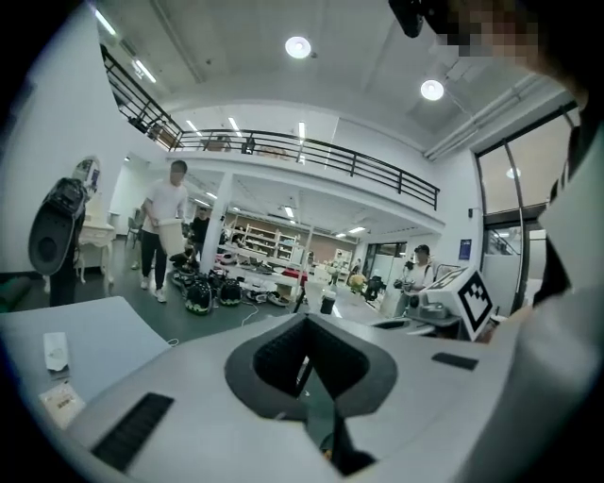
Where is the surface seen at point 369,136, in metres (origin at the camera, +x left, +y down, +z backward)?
(-1.784, -2.922, -3.204)

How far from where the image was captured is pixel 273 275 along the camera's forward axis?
3225 mm

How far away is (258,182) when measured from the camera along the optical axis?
3324mm

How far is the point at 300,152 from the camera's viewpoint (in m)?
3.10

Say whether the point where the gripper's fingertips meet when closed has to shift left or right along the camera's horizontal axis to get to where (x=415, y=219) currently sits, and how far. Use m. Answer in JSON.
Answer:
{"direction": "right", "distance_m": 2.673}

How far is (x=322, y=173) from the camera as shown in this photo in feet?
9.21

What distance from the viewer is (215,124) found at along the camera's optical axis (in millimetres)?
4781

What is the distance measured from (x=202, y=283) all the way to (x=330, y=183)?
292.3 centimetres

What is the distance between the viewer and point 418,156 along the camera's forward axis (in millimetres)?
3179

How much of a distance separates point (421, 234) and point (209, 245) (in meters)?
5.72

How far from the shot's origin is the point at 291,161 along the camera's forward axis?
2800mm

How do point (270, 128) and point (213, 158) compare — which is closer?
point (213, 158)

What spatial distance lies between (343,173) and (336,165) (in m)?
0.25

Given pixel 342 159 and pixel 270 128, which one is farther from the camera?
pixel 270 128

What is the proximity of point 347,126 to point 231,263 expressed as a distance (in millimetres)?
4709

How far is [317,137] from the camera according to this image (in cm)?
499.1

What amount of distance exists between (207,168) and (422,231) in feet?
20.09

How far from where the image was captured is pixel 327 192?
9.476 feet

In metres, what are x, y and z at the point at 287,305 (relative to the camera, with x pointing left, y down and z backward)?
(0.327, 1.196, -2.547)

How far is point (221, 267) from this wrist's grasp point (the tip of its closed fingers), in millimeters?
3389

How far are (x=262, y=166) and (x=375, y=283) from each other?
181.42 inches

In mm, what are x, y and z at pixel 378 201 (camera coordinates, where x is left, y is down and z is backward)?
(-1648, -904, -2903)

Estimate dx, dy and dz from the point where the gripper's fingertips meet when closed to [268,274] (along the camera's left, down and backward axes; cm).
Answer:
(84.4, 71.2, -307.8)

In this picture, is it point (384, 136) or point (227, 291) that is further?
point (384, 136)

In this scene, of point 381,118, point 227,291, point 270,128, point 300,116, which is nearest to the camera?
point 227,291

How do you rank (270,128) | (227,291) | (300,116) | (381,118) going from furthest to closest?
(270,128) > (300,116) > (381,118) > (227,291)

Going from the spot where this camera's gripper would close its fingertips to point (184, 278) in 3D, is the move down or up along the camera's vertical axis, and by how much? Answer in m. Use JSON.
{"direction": "down", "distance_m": 0.562}
